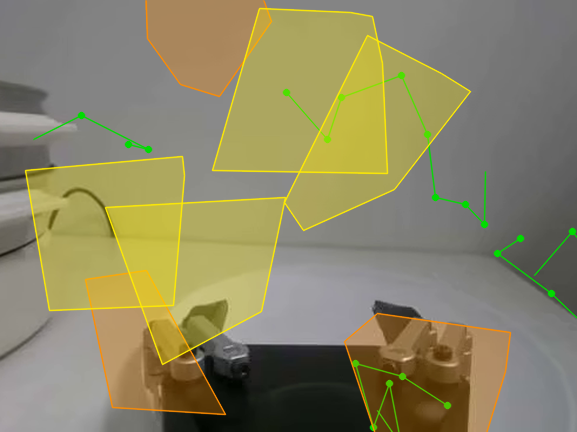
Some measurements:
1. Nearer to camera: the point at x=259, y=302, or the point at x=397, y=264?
The point at x=259, y=302
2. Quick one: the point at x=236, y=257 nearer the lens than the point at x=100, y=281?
No
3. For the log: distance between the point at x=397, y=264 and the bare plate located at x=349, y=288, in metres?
0.166 metres
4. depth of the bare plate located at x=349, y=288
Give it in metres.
0.445 metres
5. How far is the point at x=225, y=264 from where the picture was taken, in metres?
0.557 metres
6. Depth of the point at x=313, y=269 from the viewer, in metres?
0.463 metres
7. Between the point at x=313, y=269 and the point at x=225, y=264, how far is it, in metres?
0.154 metres
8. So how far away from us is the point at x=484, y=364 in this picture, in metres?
0.318 metres
